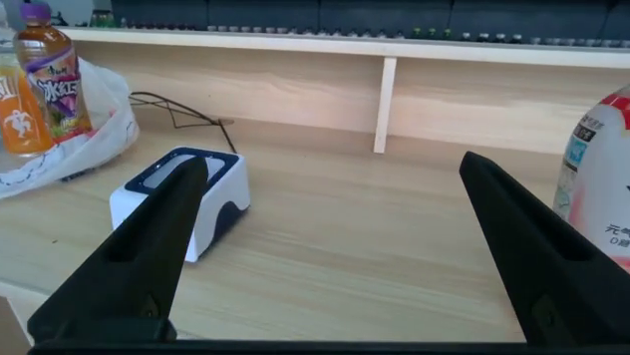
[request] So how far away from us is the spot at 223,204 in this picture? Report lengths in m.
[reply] 0.328 meters
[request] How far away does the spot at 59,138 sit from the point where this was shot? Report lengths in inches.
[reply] 17.5 inches
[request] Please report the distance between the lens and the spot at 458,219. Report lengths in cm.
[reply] 35.5 centimeters
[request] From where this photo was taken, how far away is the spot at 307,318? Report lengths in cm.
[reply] 23.7 centimeters
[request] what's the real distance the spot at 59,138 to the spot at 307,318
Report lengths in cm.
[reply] 42.9 centimeters
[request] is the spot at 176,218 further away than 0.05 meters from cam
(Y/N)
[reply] Y
